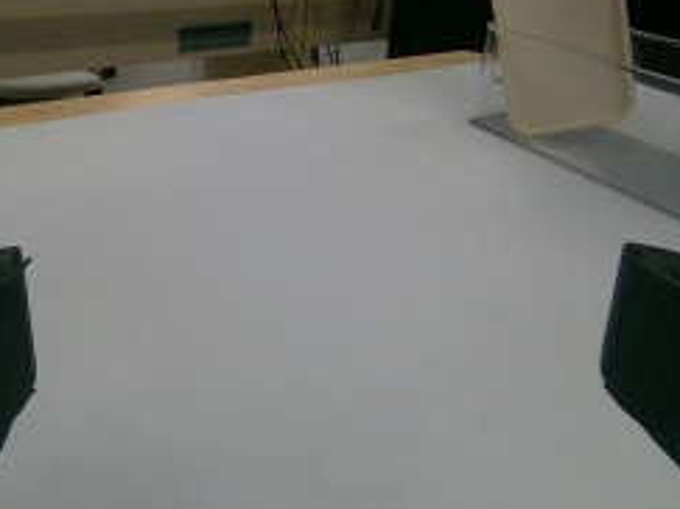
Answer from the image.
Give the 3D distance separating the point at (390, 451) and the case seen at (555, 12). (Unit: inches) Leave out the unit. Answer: 14.8
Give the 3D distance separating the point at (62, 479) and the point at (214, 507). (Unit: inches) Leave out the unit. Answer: 1.8
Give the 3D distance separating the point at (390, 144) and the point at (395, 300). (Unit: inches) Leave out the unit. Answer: 7.0
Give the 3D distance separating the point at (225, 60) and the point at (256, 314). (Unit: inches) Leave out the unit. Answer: 67.3
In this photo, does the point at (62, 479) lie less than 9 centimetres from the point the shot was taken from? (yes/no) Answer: No.
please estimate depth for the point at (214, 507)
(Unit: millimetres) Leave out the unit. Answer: 175
